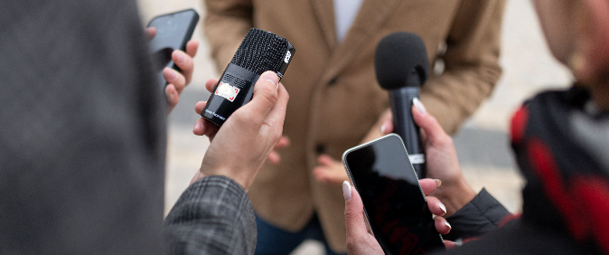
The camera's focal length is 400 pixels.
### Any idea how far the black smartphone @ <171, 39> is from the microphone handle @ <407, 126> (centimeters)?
33.1

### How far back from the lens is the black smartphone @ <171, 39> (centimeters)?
54.6

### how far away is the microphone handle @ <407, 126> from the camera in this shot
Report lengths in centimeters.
46.5

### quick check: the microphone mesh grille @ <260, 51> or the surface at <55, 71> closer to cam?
surface at <55, 71>

